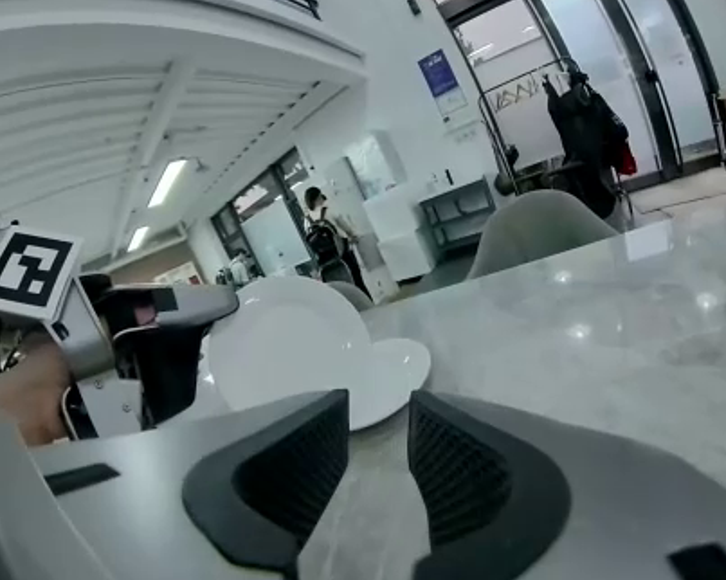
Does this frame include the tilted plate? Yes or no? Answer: Yes.
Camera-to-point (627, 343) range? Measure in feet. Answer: 0.6 feet.
